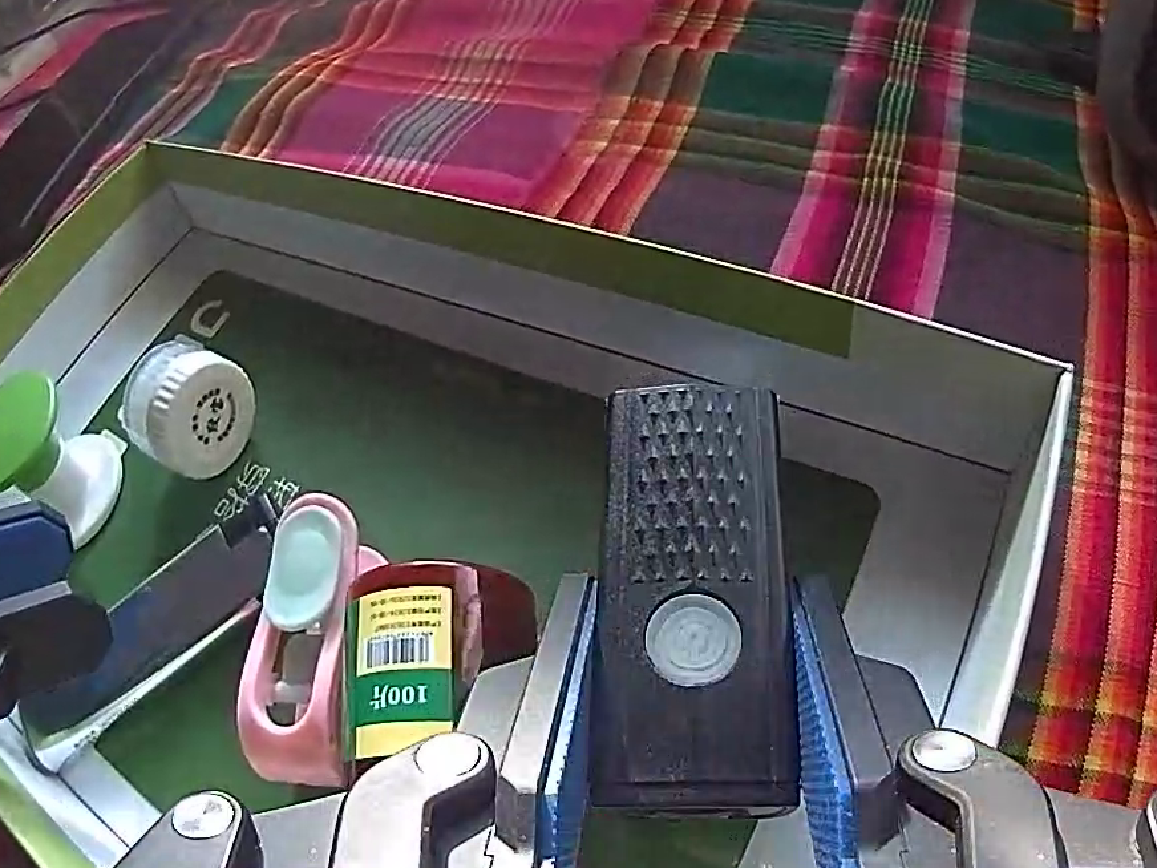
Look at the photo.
<question>I'm about to grab the round button at pixel column 692, row 637. How wide is it?</question>
<answer>Just about 13 mm.</answer>
<question>The round button at pixel column 692, row 637 is how far from the camera?</question>
<answer>106 mm.</answer>
